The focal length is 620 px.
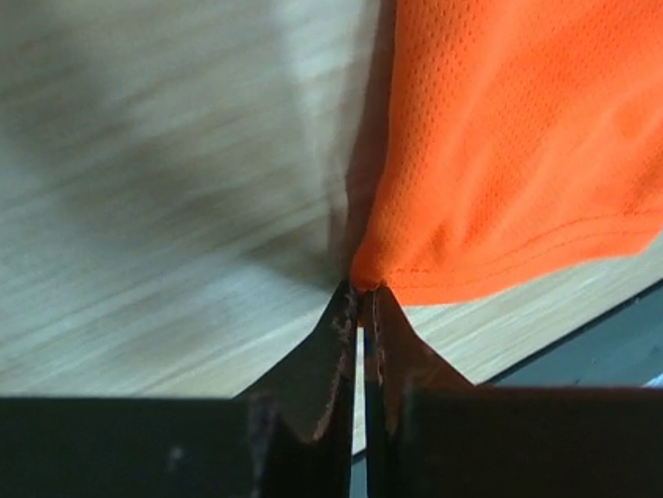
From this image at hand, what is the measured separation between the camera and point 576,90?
0.439 ft

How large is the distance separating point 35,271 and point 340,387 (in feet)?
0.19

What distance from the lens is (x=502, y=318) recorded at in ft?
0.67

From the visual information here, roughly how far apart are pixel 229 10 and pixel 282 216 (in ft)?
0.15

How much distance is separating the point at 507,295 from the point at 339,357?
0.372 ft

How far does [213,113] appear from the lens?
102mm

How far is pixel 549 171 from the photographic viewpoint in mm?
150

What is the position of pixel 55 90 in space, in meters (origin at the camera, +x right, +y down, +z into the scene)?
(-0.039, -0.022, 0.088)

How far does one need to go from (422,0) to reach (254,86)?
0.03 meters

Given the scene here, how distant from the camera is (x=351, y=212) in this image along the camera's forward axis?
0.13 m

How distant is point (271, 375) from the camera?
9.1 cm

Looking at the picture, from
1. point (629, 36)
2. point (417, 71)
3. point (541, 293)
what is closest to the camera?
point (417, 71)

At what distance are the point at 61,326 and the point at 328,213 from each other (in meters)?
0.06

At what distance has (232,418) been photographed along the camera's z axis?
34 mm

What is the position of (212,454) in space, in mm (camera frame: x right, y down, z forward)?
(-6, 11, 33)

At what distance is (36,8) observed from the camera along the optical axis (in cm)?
8.0

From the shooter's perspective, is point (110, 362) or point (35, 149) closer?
point (35, 149)

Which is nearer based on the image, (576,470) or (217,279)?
(576,470)

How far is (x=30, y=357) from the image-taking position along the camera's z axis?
122 millimetres

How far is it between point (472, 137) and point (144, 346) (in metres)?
0.08

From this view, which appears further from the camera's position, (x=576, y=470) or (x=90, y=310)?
(x=90, y=310)

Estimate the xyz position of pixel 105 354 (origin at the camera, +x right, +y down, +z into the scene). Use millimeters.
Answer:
(-46, 22, 131)

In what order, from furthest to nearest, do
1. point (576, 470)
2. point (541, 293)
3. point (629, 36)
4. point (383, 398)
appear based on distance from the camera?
point (541, 293)
point (629, 36)
point (383, 398)
point (576, 470)
